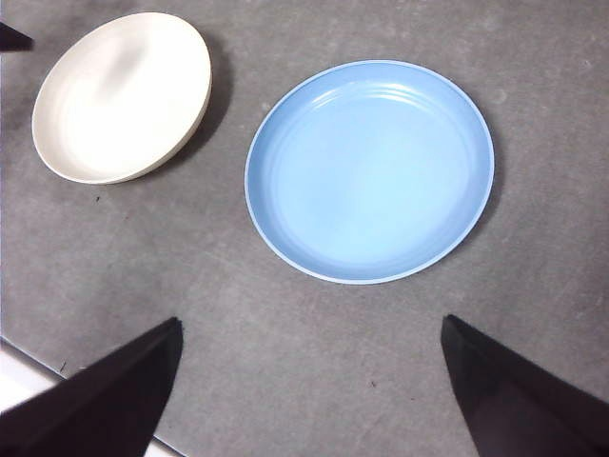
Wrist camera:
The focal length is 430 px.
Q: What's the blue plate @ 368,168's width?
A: 19.8 centimetres
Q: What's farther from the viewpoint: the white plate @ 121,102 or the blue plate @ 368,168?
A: The white plate
